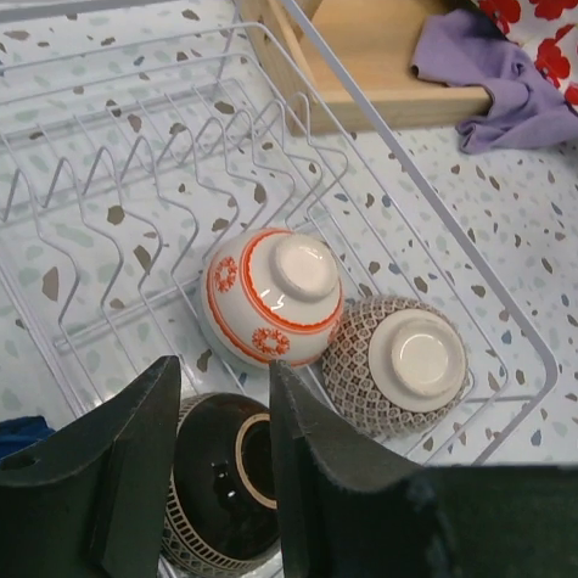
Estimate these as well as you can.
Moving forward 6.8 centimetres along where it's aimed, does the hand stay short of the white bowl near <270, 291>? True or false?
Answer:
true
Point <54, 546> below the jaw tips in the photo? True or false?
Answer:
true
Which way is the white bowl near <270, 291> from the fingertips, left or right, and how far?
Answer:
right by 2.3 centimetres
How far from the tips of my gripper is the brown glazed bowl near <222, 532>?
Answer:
approximately 14.9 centimetres
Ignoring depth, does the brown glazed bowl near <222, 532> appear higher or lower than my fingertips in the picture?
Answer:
lower
